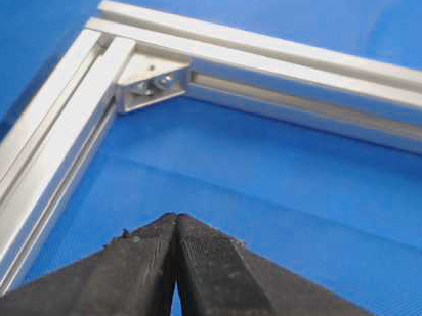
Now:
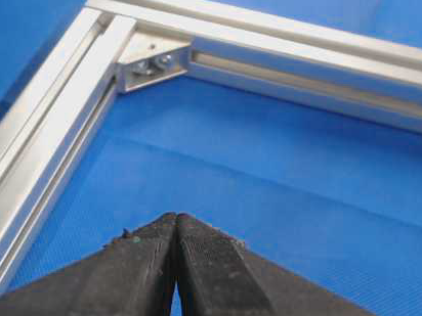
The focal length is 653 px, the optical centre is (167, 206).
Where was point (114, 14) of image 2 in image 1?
[114, 36]
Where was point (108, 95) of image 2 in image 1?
[107, 115]
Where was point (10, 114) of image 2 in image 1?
[11, 134]
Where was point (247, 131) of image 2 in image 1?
[246, 152]
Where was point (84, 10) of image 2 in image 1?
[84, 31]
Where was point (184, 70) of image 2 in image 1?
[184, 90]
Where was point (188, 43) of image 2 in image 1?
[187, 64]
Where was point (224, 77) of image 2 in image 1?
[224, 98]
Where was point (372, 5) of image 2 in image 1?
[371, 27]
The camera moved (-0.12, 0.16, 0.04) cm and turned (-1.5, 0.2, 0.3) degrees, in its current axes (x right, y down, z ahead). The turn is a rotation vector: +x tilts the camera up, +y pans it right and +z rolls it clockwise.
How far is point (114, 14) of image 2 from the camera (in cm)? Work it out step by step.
Match in image 1: (114, 36)
Lens distortion: small
Without the rotation = (114, 36) rotated by (1.5, -0.2, -0.3) degrees = (110, 18)
Parallax in x = 110 − 114 = -4 px, too small to triangulate
Depth ≈ 34.6 cm
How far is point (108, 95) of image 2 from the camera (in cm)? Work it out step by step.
Match in image 1: (107, 115)
Lens distortion: small
Without the rotation = (107, 115) rotated by (1.5, -0.2, -0.3) degrees = (104, 98)
Parallax in x = 104 − 108 = -4 px, too small to triangulate
Depth ≈ 32.7 cm
